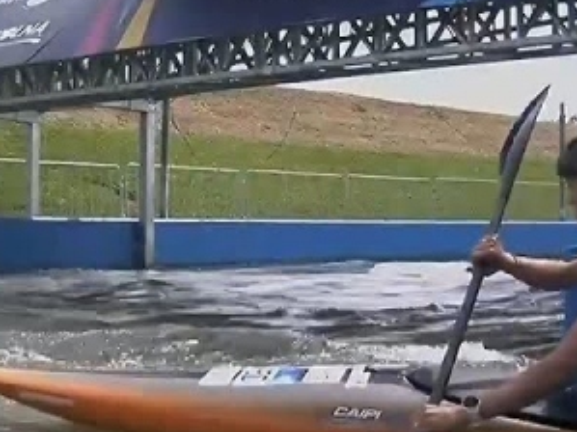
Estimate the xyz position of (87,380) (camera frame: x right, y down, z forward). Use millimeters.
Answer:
(-893, 732, 6254)

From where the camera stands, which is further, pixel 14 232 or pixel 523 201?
pixel 523 201

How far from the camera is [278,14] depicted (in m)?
14.6

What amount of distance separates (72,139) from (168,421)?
124ft

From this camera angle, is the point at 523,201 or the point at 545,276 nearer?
the point at 545,276

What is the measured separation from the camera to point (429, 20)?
1360cm

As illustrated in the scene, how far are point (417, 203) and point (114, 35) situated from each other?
14.3m

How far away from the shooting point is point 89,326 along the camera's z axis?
11424 mm

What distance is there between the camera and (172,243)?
22664 mm

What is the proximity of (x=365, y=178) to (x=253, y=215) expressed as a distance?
129 inches

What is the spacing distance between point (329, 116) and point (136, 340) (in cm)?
4700

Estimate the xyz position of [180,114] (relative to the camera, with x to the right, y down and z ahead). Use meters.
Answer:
(-4.07, -3.82, 52.59)

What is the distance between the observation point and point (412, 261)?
27142 mm

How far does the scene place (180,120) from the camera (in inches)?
2017

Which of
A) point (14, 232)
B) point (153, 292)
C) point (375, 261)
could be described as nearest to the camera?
point (153, 292)

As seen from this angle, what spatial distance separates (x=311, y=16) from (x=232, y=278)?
6.13 metres

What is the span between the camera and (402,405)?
17.8 ft

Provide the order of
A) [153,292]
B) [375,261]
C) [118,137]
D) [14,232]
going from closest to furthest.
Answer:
[153,292] < [14,232] < [375,261] < [118,137]

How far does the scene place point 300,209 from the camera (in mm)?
25983

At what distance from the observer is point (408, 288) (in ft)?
57.3

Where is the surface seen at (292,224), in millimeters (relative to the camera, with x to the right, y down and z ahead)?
(67, 152, 25008)

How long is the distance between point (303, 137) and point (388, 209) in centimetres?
2467

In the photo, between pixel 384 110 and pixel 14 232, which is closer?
pixel 14 232
